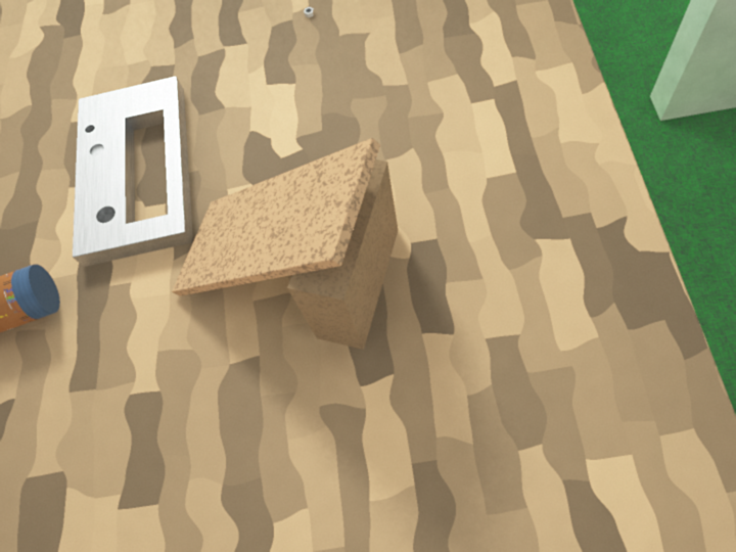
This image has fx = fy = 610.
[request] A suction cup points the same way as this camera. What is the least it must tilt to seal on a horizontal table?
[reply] 26°
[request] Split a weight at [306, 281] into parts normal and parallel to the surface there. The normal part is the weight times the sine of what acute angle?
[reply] 90°
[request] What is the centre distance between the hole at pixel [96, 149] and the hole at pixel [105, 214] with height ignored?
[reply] 8 centimeters
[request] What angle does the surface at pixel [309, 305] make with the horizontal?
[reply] 90°
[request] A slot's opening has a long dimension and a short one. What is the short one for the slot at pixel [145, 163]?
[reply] 4 centimeters
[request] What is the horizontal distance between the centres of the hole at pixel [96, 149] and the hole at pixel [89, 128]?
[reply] 3 centimeters
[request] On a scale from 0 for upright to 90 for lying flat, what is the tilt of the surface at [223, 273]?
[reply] 52°
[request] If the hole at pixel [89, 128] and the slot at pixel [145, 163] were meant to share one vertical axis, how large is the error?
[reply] 8 centimeters
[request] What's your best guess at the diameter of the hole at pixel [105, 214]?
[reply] 2 centimeters
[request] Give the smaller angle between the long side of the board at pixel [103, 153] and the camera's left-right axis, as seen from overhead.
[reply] 80°
